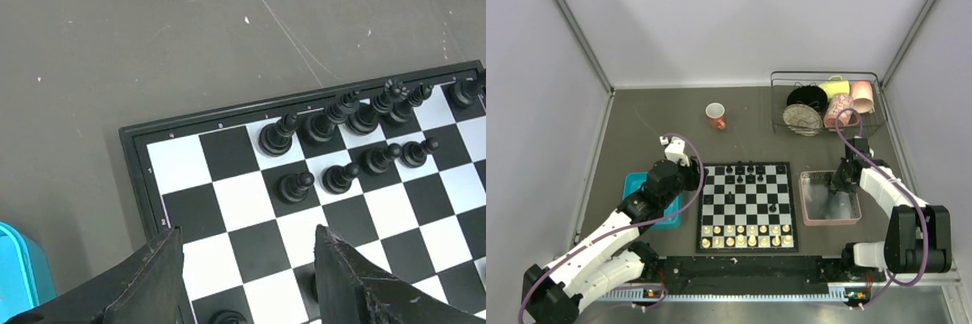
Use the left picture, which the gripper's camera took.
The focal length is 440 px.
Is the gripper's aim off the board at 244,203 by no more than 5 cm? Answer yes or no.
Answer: no
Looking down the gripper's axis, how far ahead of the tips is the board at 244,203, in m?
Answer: 0.099 m
